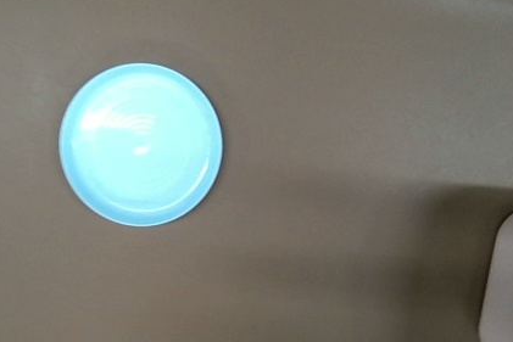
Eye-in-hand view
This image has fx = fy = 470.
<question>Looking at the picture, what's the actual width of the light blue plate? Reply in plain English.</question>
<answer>Close to 185 millimeters.</answer>
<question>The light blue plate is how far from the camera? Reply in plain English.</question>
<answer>Approximately 547 millimeters.</answer>
